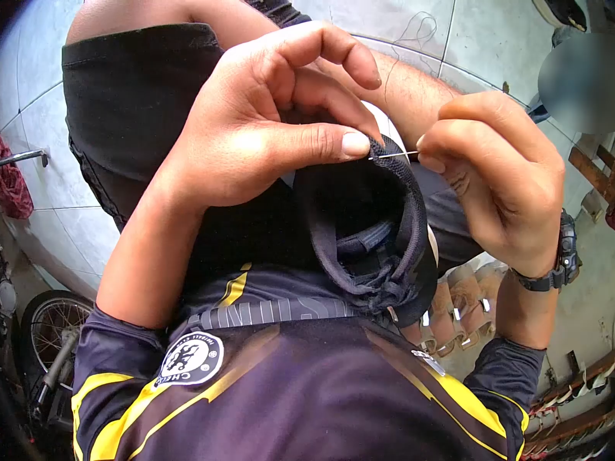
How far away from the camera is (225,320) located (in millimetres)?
204

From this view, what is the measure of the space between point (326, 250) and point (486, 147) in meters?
0.13

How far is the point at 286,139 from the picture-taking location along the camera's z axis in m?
0.11

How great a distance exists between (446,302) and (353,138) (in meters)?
0.66

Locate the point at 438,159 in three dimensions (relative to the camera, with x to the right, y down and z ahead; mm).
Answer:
(75, -41, 117)

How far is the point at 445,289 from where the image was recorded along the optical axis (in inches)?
24.36

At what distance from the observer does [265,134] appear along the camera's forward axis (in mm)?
103

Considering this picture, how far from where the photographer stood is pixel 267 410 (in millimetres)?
112

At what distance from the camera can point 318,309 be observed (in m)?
0.22

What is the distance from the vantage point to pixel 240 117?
9.9cm

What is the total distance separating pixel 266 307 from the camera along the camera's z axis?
0.21 meters

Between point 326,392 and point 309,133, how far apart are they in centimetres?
15.5

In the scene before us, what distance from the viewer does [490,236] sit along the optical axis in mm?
110

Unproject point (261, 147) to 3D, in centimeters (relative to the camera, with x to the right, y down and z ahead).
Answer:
(-2.1, -3.7, 10.0)

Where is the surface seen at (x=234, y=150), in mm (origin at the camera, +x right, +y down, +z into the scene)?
(-34, -36, 100)
